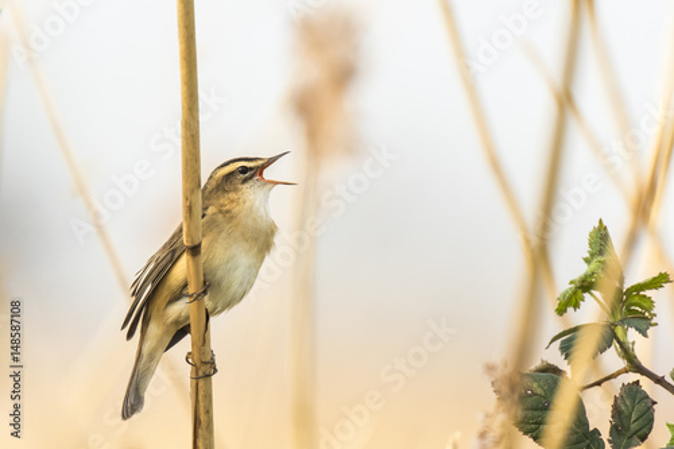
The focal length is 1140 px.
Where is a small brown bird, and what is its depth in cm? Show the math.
Position in the image: (221, 266)
Edges: (121, 417), (283, 153)
Size in the image = √((283 - 121)² + (417 - 153)²) = 310 px
True size ≈ 12.2 cm
Distance = focal length · true size / size in the image = 1140 · 12.2 / 310 = 44.9 cm
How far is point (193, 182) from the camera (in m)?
0.308
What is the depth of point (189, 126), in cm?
29.8
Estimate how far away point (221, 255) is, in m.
0.443
